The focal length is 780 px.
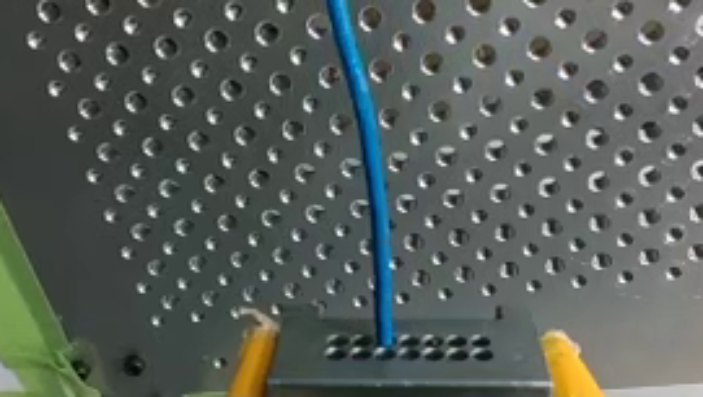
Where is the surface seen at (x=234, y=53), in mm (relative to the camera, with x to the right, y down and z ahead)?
(-45, -56, 307)

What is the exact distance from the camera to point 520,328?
4.74 inches

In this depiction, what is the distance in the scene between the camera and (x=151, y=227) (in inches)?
13.95

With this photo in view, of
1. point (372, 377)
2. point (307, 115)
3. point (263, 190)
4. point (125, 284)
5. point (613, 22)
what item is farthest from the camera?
point (125, 284)

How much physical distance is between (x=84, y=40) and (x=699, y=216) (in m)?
0.257

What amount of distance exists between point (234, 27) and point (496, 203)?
127 millimetres

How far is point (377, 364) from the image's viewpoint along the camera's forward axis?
113 millimetres

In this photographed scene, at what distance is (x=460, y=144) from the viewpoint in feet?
1.032

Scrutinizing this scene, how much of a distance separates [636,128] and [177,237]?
0.202m

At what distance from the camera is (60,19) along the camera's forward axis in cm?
30.9

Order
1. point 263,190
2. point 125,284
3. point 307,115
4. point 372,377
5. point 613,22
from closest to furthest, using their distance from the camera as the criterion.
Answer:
1. point 372,377
2. point 613,22
3. point 307,115
4. point 263,190
5. point 125,284

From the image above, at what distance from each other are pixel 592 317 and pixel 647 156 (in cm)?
8.4

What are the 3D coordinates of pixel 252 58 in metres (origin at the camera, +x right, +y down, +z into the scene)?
(-0.038, -0.054, 0.309)

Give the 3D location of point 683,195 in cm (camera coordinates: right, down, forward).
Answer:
(13.7, -0.1, 31.5)

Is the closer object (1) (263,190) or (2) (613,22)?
(2) (613,22)

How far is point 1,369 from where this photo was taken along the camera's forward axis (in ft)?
1.368

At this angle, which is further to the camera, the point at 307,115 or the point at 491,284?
the point at 491,284

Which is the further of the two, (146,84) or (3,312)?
(3,312)

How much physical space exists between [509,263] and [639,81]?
97 millimetres

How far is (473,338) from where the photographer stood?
11.9 cm

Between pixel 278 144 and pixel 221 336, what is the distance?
4.39 inches

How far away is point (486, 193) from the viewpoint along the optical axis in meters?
0.325

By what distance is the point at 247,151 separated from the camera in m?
0.329
